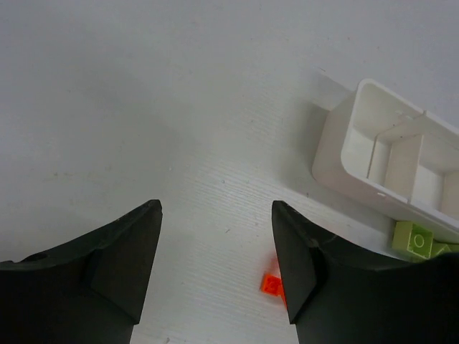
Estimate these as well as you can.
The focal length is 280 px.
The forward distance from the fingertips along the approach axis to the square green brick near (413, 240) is 4.7 centimeters.
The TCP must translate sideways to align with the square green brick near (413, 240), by 19.5 centimeters right.
